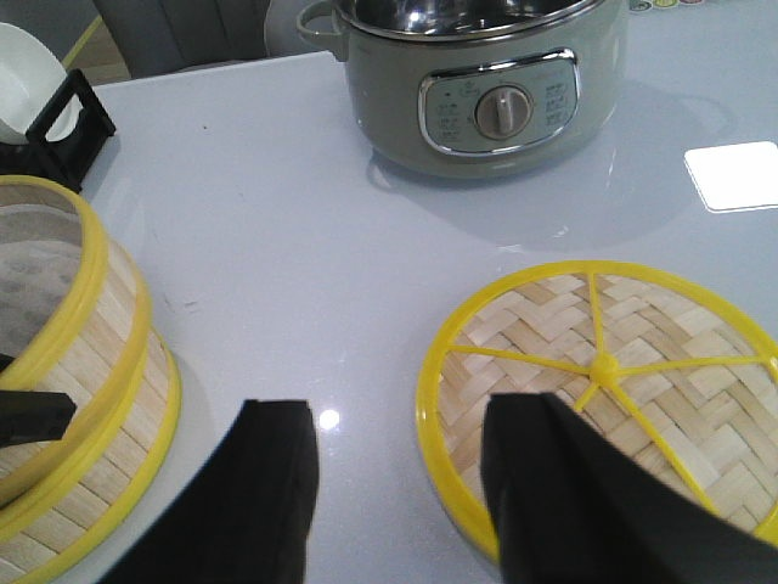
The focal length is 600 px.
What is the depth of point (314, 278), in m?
0.49
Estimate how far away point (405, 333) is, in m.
0.44
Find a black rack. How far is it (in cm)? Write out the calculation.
Location: (63, 161)
Edges: (36, 118), (87, 168)
Span in pixels = sqrt((87 - 36)^2 + (168 - 118)^2) = 71 px
Real span ≈ 7.6 cm
Depth = focal length * real span / span in pixels = 600 * 7.6 / 71 = 64.2 cm
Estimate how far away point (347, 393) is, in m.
0.41
